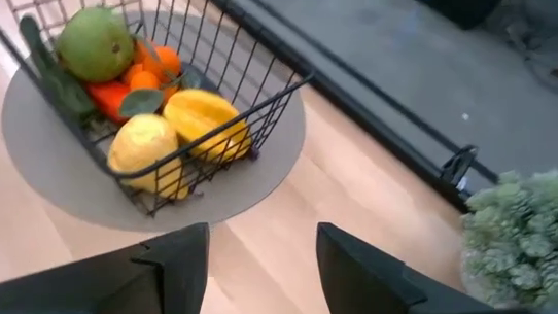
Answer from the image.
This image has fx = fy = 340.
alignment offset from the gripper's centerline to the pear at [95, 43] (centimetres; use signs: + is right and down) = (-15.3, -6.8)
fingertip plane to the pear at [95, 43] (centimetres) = 28.1
